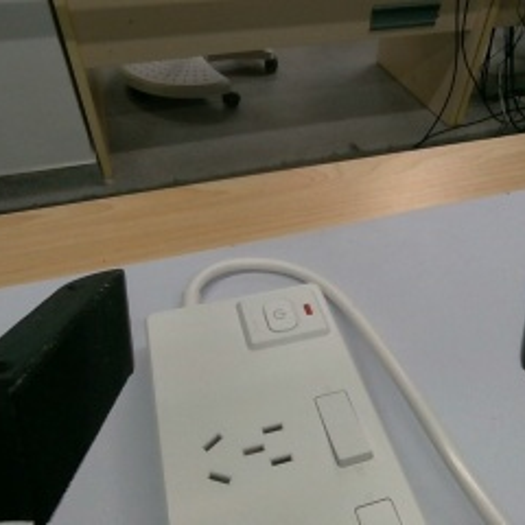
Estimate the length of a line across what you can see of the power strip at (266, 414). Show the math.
Physical span ≈ 8.6 cm
Endpoints: (158, 427), (371, 403)
Span in the image = √((371 - 158)² + (427 - 403)²) = 214 px
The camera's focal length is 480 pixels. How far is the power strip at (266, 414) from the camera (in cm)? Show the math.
Distance from the camera = focal length × physical span / span in the image = 480 × 8.6 / 214 = 19.3 cm
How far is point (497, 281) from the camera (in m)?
0.278
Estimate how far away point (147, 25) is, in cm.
115.6
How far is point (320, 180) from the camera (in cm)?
38.0
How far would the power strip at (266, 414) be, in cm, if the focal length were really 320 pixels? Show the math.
Distance from the camera = focal length × physical span / span in the image = 320 × 8.6 / 214 = 12.9 cm
